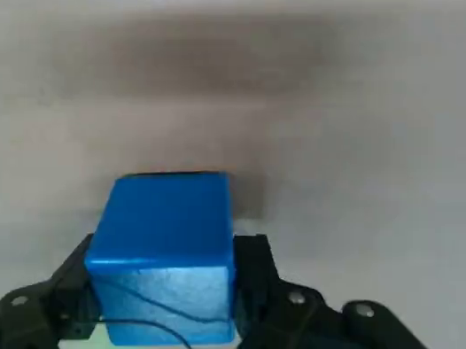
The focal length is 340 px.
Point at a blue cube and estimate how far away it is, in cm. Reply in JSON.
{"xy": [159, 256], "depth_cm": 11.1}
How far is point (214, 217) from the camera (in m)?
0.13
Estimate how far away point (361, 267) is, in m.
0.18
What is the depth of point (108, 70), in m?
0.14
